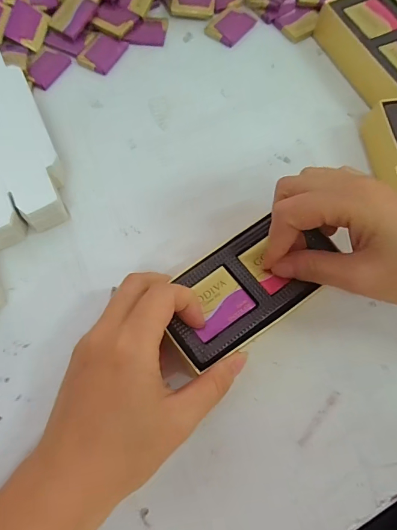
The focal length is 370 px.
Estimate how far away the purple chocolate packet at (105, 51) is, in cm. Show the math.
Edges: (111, 37), (93, 71)
Physical span ~ 3.5 cm
Span in the image = sqrt((111 - 93)**2 + (71 - 37)**2) = 38 px
Depth = focal length * physical span / span in the image = 370 * 3.5 / 38 = 34.1 cm
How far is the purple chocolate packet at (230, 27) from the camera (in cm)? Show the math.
Edges: (244, 7), (212, 38)
Physical span ~ 4.1 cm
Span in the image = sqrt((244 - 212)**2 + (38 - 7)**2) = 45 px
Depth = focal length * physical span / span in the image = 370 * 4.1 / 45 = 33.7 cm
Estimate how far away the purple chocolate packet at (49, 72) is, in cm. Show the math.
Edges: (63, 53), (34, 85)
Physical span ~ 3.9 cm
Span in the image = sqrt((63 - 34)**2 + (85 - 53)**2) = 43 px
Depth = focal length * physical span / span in the image = 370 * 3.9 / 43 = 33.6 cm
